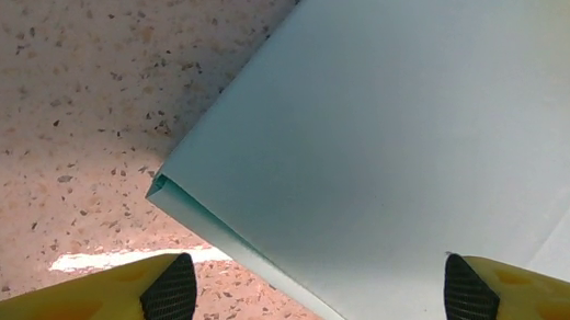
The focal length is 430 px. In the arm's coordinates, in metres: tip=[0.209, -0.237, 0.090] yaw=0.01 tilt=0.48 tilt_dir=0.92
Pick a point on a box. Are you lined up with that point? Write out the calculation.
Box: pixel (434, 110)
Where the gripper would land: (284, 225)
Gap right in the image: about 0.048 m
Gap up in the image: about 0.033 m
Image right, in the arm's axes = (cos(yaw), sin(yaw)) = (cos(0.01), sin(0.01)) = (1.000, 0.010)
Image up, in the arm's axes = (-sin(yaw), cos(yaw)) = (-0.010, 1.000)
Move = gap right * image right + gap up * image up = 0.048 * (1.000, 0.010) + 0.033 * (-0.010, 1.000) = (0.048, 0.033) m
Target = tip + move = (0.209, -0.237) + (0.048, 0.033) = (0.257, -0.204) m
Distance to move = sqrt(0.048^2 + 0.033^2) = 0.058 m
Lined up (within 0.02 m)? 0.058 >= 0.02, so no
